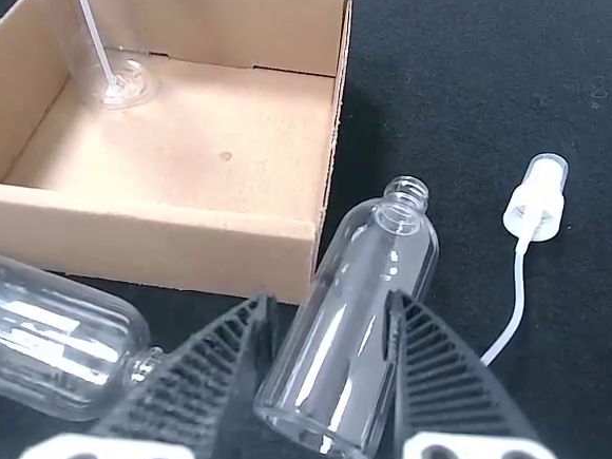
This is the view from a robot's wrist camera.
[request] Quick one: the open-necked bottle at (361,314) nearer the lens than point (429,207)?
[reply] yes
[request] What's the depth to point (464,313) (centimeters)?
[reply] 19.9 cm
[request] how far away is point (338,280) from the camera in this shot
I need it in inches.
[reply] 6.6 in
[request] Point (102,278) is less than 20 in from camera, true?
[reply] yes
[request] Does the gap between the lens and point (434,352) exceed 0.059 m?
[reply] yes
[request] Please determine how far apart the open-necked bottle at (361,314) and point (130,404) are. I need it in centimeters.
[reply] 8.7 cm
